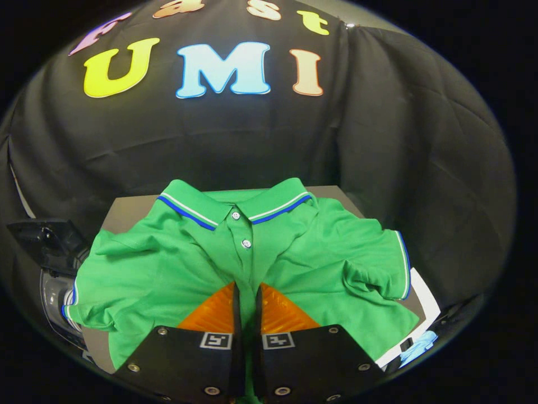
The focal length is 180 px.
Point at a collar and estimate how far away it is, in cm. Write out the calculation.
Position in the image: (263, 203)
Edge pixels: (168, 205), (301, 202)
Span in the image = sqrt((301 - 168)**2 + (205 - 202)**2) = 133 px
Actual span ~ 15.7 cm
Distance = focal length * actual span / span in the image = 180 * 15.7 / 133 = 21.2 cm
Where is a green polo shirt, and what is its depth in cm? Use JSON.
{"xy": [276, 236], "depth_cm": 18.5}
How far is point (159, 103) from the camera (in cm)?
50.2
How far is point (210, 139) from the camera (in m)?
0.66
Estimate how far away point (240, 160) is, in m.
0.75
